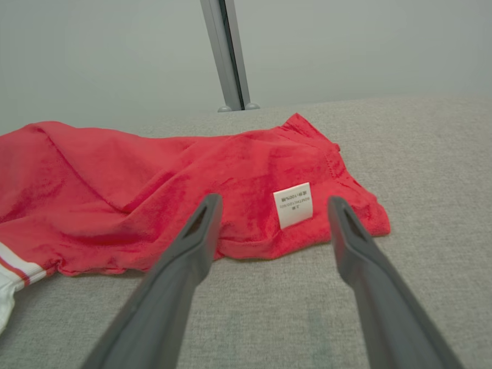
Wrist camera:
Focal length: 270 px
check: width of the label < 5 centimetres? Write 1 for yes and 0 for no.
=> 1
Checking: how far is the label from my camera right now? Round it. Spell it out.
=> Eighteen centimetres.
